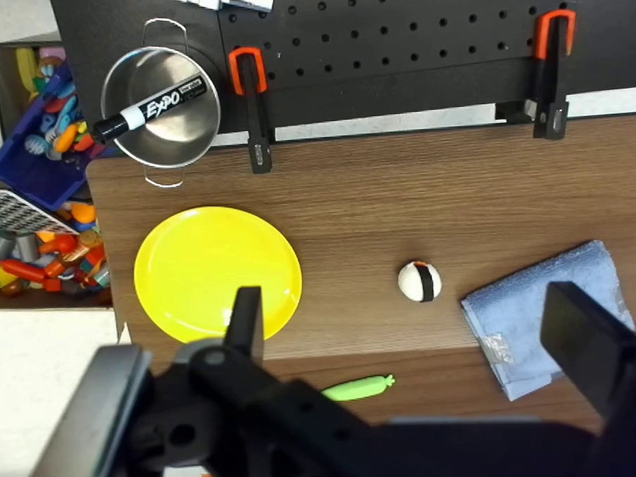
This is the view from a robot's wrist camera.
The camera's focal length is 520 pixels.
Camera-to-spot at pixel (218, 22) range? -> about 44.5 cm
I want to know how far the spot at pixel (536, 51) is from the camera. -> about 45.4 cm
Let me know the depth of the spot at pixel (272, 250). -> about 58.5 cm
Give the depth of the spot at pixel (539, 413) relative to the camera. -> about 72.2 cm
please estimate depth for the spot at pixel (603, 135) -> about 54.3 cm
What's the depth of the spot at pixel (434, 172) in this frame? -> about 55.6 cm
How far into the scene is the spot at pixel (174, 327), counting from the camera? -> about 61.1 cm
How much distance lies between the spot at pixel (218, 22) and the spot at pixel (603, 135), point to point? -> about 40.1 cm
